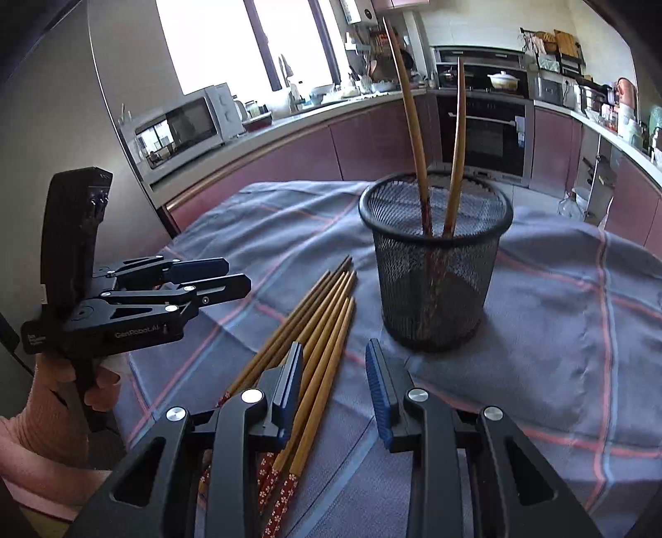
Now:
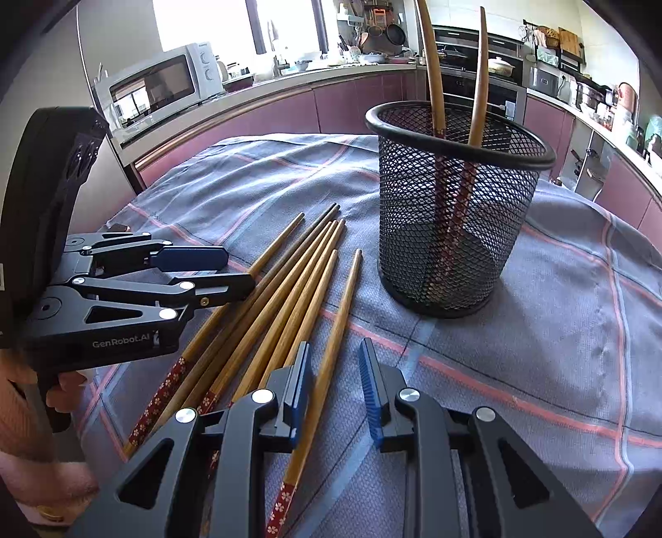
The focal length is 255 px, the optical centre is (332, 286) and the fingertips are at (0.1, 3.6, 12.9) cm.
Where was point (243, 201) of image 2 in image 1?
[271, 252]
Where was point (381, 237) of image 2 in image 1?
[381, 287]
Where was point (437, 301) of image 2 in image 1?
[426, 338]
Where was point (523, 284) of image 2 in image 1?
[506, 318]
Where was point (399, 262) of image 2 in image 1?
[395, 308]
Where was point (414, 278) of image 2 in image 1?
[407, 321]
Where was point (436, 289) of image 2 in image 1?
[422, 330]
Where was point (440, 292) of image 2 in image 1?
[426, 332]
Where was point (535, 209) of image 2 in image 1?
[525, 243]
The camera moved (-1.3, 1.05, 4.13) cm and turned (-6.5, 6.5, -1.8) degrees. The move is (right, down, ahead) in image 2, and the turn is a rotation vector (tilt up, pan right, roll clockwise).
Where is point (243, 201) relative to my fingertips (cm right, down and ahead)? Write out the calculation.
Match in image 1: (271, 252)
Lens distortion: too large to triangulate
Depth ≈ 23.3 cm
Right of the camera ≈ -8.9 cm
Down from the camera ≈ -8.5 cm
Offset = (right, down, depth) - fingertips = (-8.9, -8.5, 23.3) - (0.1, 3.6, 12.9) = (-9.0, -12.1, 10.4) cm
Would the fingertips close on that exact spot? no
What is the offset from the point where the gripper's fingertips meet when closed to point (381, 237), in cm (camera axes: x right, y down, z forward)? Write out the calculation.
Match in image 1: (381, 287)
Lens distortion: small
Without the rotation = (381, 287) rotated by (6.5, -6.5, 1.8) degrees = (352, 259)
Parallax in x = 352 - 381 = -29 px
Pixels from centre = 352 - 332 = 20 px
Depth = (focal length · move right - pixels from centre · move ahead) / parallax = (255 · (-1.3) - 20 · 4.13) / (-29) = (-331.5 - 82.6) / (-29) = -414.1 / (-29) = 14.3 cm
Right of the camera = (x - centre x) · depth / focal length = (381 - 332) · 14.3 / 255 = 2.7 cm
Down from the camera = (y - centre y) · depth / focal length = (237 - 286) · 14.3 / 255 = -2.7 cm
Offset = (right, down, depth) - fingertips = (2.7, -2.7, 14.3) - (0.1, 3.6, 12.9) = (2.6, -6.3, 1.4) cm
Would the fingertips close on that exact spot? no
